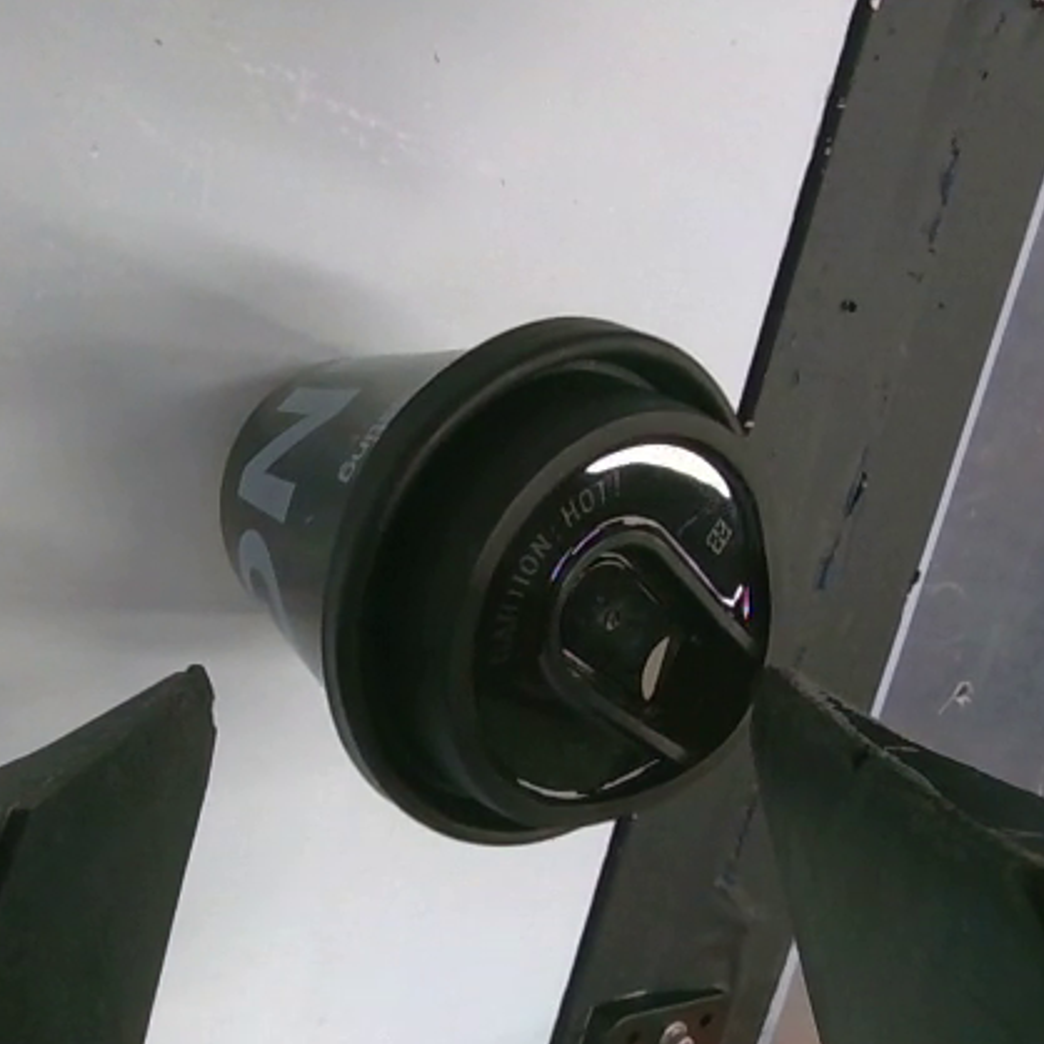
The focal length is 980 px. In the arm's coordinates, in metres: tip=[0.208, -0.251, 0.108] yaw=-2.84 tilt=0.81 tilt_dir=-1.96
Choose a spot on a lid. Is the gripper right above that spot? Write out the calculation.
Lid: at (618, 618)
Spot straight below the gripper: (476, 690)
Error right in the picture ≈ 0.027 m
Error up in the picture ≈ 0.007 m
Picture right, in the arm's axes = (cos(yaw), sin(yaw)) = (cos(-2.84), sin(-2.84)) = (-0.955, -0.297)
Picture up, in the arm's axes = (-sin(yaw), cos(yaw)) = (0.297, -0.955)
Move = error right × picture right + error up × picture up = 0.027 × (-0.955, -0.297) + 0.007 × (0.297, -0.955) = (-0.024, -0.015) m
Target = tip + move = (0.208, -0.251) + (-0.024, -0.015) = (0.184, -0.266) m
Distance to move = √((-0.024)² + (-0.015)²) = 0.028 m
Lined up (within 0.02 m)? 0.028 ≥ 0.02, so no
